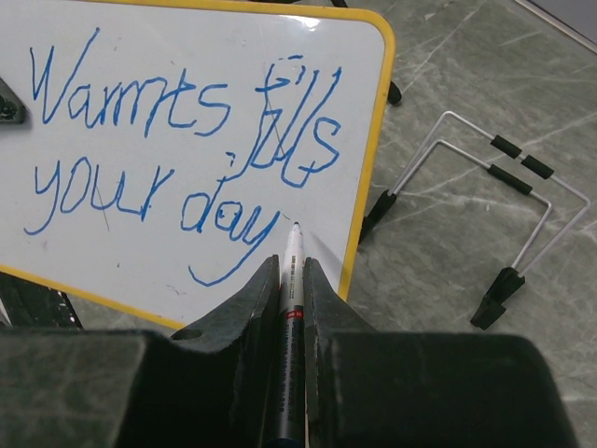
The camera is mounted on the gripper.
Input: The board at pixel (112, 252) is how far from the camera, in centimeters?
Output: 25.3
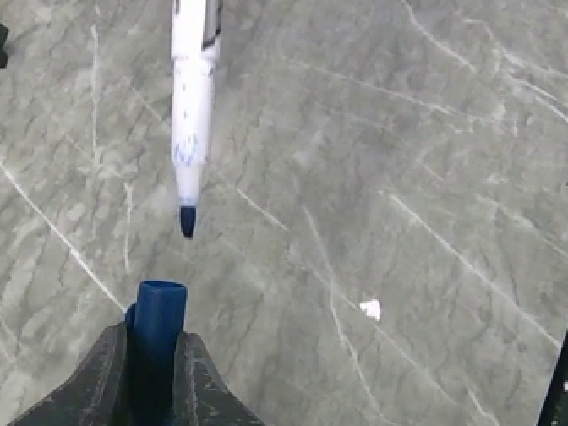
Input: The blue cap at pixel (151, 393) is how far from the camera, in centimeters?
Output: 13.7
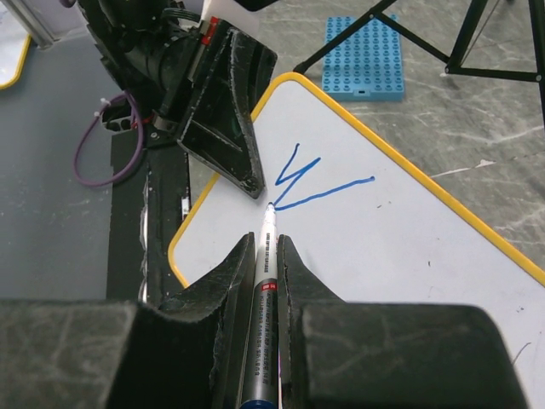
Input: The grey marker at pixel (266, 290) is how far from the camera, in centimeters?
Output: 11.8
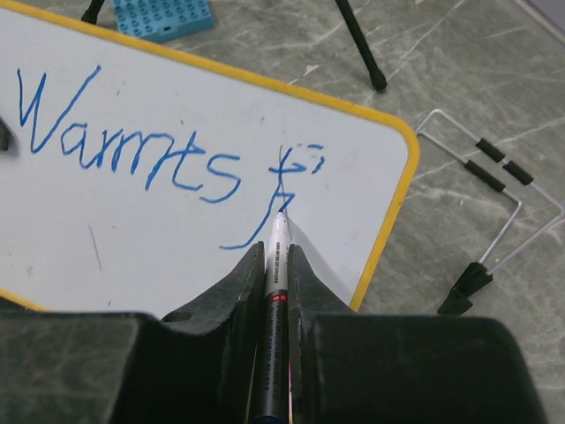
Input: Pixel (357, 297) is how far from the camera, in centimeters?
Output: 20.7
